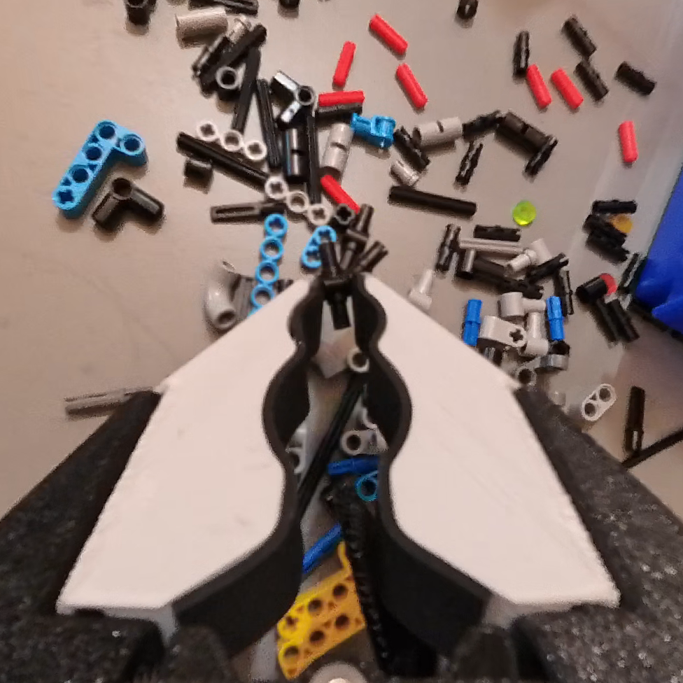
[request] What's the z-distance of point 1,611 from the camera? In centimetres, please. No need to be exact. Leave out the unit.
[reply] 6
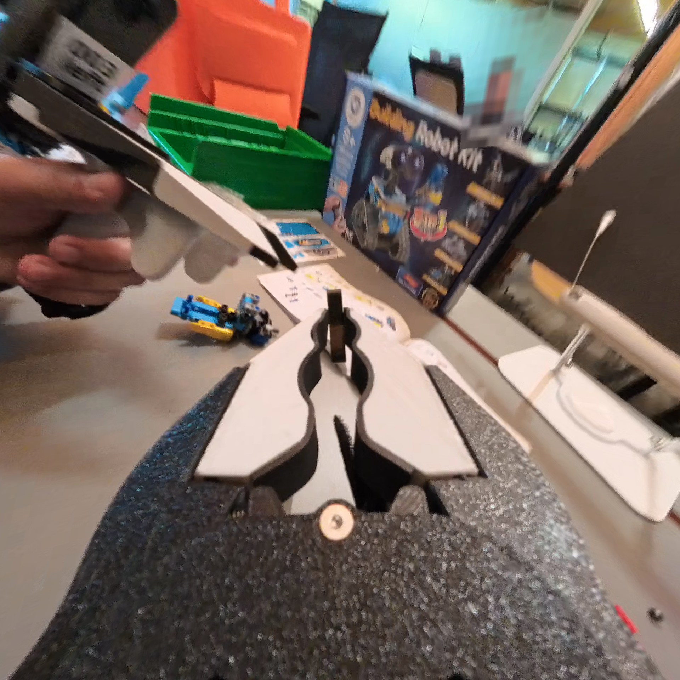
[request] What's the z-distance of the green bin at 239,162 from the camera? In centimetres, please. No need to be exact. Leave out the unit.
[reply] 45
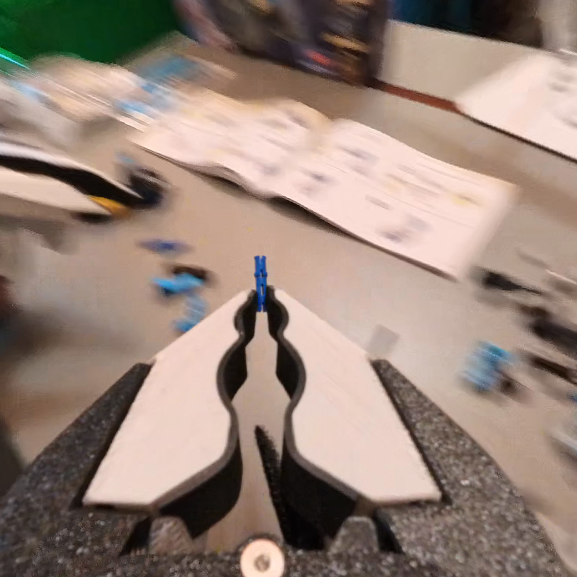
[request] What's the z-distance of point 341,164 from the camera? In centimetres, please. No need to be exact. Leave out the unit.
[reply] 36
